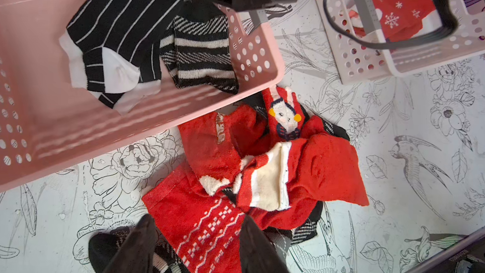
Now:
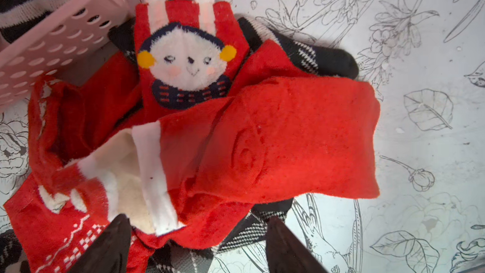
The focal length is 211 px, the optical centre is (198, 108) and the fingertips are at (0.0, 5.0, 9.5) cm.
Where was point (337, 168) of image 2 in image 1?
[351, 185]
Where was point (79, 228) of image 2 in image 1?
[207, 215]
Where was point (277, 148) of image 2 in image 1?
[329, 168]
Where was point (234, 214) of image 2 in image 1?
[310, 205]
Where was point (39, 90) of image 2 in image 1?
[215, 116]
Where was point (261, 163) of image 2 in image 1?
[322, 175]
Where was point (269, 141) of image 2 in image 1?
[325, 164]
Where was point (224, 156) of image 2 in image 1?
[308, 168]
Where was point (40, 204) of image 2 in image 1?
[179, 195]
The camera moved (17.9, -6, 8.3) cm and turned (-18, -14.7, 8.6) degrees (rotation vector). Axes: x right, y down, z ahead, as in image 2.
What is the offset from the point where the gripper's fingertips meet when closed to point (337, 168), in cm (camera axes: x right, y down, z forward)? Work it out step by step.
Same point in image 1: (351, 185)
Lens distortion: small
Corrected for the turn = (351, 185) rotated by (18, 14.7, -8.6) degrees = (450, 93)
Parallax in x = 450 - 337 = 113 px
Pixels from centre = 450 - 198 = 252 px
Depth = (focal length * move right - pixels from centre * move ahead) / parallax = (211 * 17.9 - 252 * 8.3) / 113 = (3776.9 - 2091.6) / 113 = 1685.3 / 113 = 14.9 cm
Right of the camera ~ 9.8 cm
Down from the camera ~ 4.0 cm
Offset = (right, down, depth) - fingertips = (9.8, 4.0, 14.9) - (0.0, 5.0, 9.5) = (9.8, -1.0, 5.4) cm
Is that point where the fingertips would close? no
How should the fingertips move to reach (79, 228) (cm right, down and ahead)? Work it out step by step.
Same point in image 1: (207, 215)
Lens distortion: small
Corrected for the turn = (207, 215) rotated by (18, 14.7, -8.6) degrees = (270, 138)
Parallax in x = 270 - 79 = 191 px
Pixels from centre = 270 - 198 = 72 px
Depth = (focal length * move right - pixels from centre * move ahead) / parallax = (211 * 17.9 - 72 * 8.3) / 191 = (3776.9 - 597.6) / 191 = 3179.3 / 191 = 16.6 cm
Right of the camera ~ -9.4 cm
Down from the camera ~ 8.9 cm
Offset = (right, down, depth) - fingertips = (-9.4, 8.9, 16.6) - (0.0, 5.0, 9.5) = (-9.4, 3.9, 7.1) cm
Is that point where the fingertips would close? no
